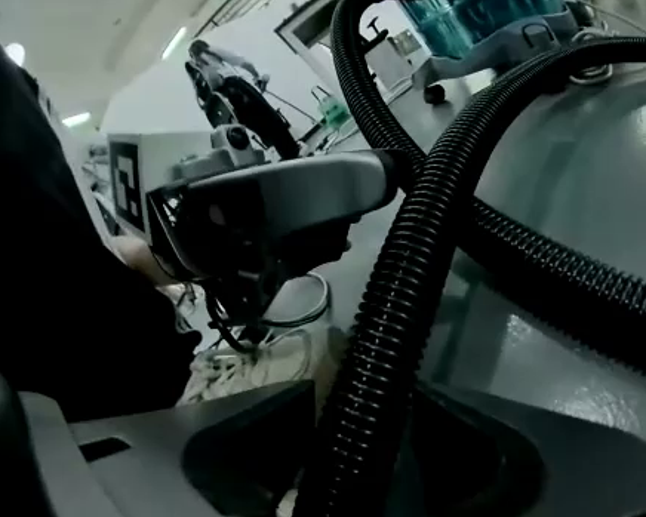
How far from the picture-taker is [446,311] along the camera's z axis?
14.9cm

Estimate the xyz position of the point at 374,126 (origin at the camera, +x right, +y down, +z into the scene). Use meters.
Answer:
(0.043, -0.122, 0.186)

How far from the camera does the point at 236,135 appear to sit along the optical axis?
15.3 cm

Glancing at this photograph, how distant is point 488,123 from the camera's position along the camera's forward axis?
0.12 meters

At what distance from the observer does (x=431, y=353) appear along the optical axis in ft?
0.45

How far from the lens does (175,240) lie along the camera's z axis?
0.12 metres

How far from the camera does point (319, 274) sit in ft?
1.05

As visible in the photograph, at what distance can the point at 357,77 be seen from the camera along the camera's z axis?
20.4 cm

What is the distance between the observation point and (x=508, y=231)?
0.11 m

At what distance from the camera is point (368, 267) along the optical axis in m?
0.26
